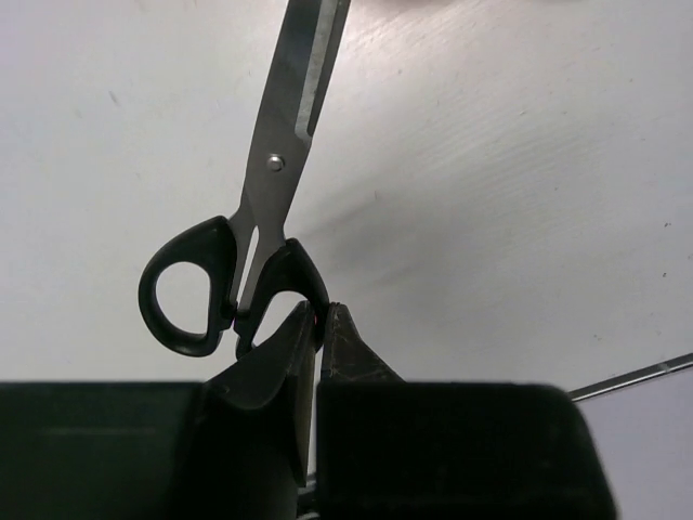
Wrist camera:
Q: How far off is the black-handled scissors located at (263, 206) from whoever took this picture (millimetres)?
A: 124mm
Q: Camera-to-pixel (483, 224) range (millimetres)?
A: 286mm
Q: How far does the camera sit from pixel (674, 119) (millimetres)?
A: 249mm
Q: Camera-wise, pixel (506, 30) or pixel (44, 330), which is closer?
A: pixel (506, 30)
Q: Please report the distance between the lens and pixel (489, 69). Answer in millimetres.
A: 253mm
